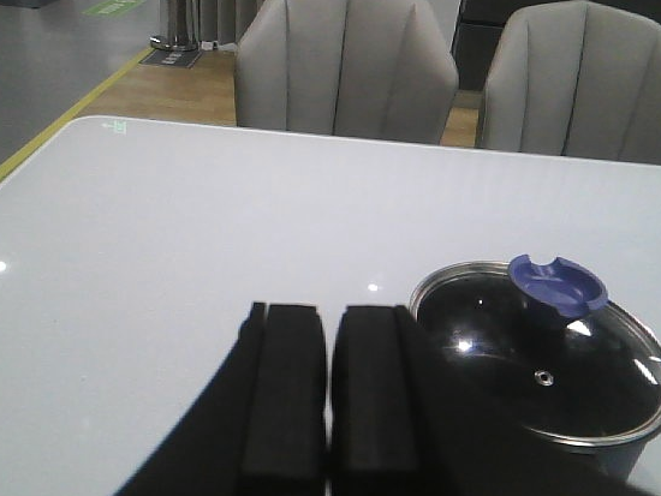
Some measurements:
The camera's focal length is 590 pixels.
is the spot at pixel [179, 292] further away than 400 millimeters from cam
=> Yes.
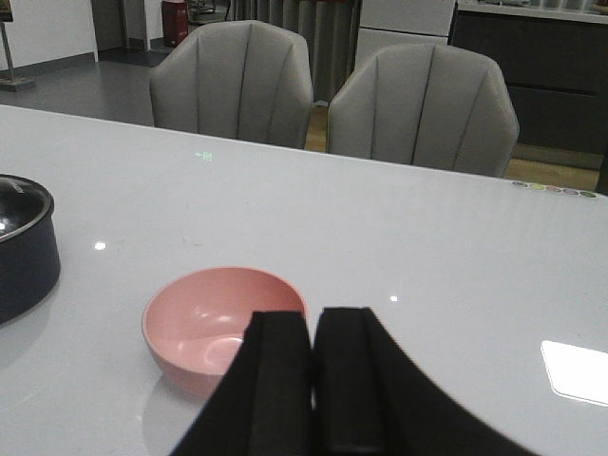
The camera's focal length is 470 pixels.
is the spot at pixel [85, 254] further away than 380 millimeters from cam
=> Yes.
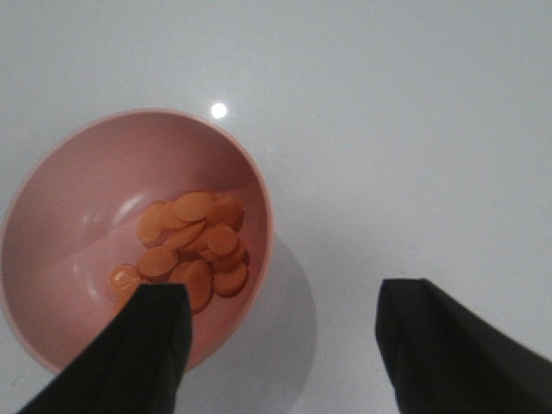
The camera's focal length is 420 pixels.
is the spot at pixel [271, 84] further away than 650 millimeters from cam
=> No.
